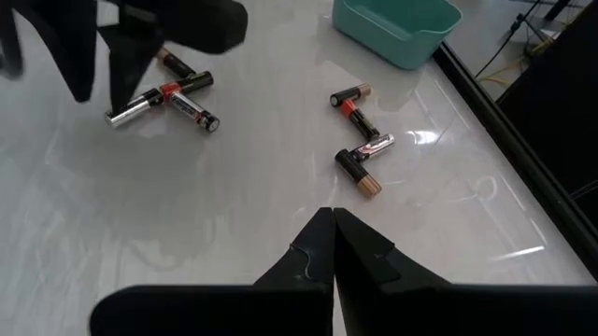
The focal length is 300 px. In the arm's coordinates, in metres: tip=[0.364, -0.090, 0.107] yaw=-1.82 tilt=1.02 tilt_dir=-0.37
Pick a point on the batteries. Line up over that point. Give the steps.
Batteries: at (174, 98)
Going straight down, the gripper lands at: (284, 301)
Offset right in the image ≈ -0.108 m
Offset up in the image ≈ 0.159 m
Image right, in the arm's axes = (cos(yaw), sin(yaw)) = (cos(-1.82), sin(-1.82)) = (-0.247, -0.969)
Image up, in the arm's axes = (-sin(yaw), cos(yaw)) = (0.969, -0.247)
Move = offset right * image right + offset up * image up = -0.108 * (-0.247, -0.969) + 0.159 * (0.969, -0.247) = (0.181, 0.065) m
Target = tip + move = (0.364, -0.090) + (0.181, 0.065) = (0.545, -0.025) m
Distance to move = sqrt(0.181^2 + 0.065^2) = 0.192 m
Lined up before the move (within 0.02 m)? 0.192 >= 0.02, so no
